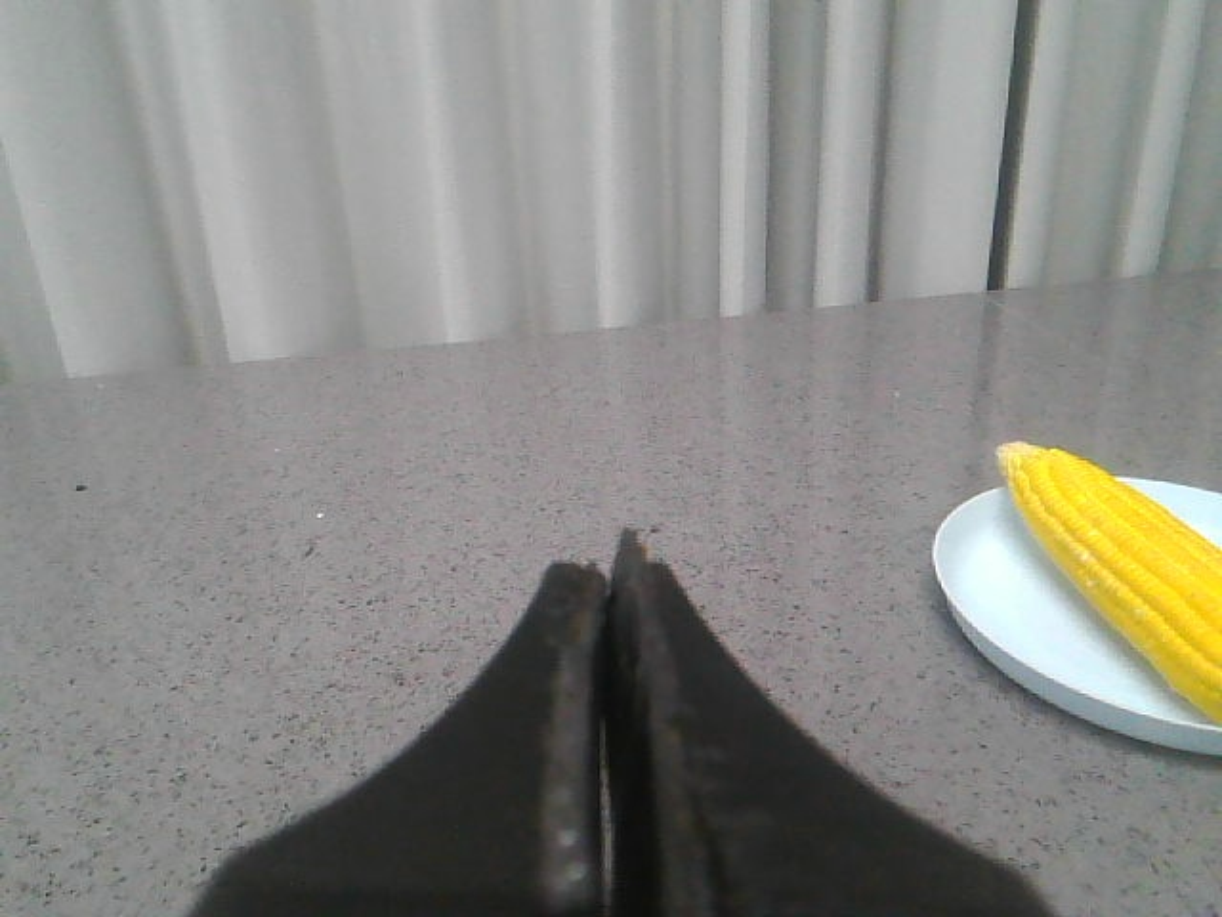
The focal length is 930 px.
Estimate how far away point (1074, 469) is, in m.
0.44
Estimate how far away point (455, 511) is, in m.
0.53
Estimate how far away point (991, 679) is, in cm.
37.8
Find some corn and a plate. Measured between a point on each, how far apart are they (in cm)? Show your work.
Corn: pixel (1148, 572), depth ≈ 37.2 cm
Plate: pixel (1020, 612), depth ≈ 41.1 cm
Difference across the image ≈ 4.1 cm
Depth difference = 41.1 − 37.2 = 3.9 cm
Total distance = √(difference across the image² + depth difference²) = √(4.1² + 3.9²) = 5.7 cm
